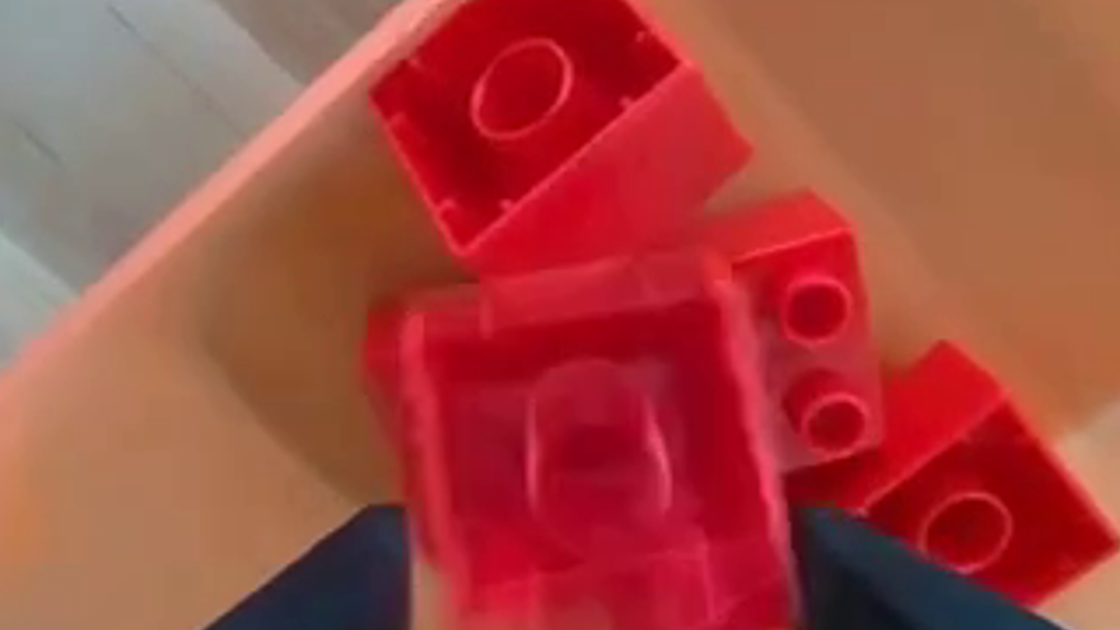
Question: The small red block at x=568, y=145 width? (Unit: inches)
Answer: 1.2 in

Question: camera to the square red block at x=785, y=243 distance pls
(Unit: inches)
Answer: 5.4 in

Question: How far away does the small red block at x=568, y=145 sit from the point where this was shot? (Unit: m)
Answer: 0.125 m

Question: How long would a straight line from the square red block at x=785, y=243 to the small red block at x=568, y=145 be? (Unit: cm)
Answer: 3.1 cm

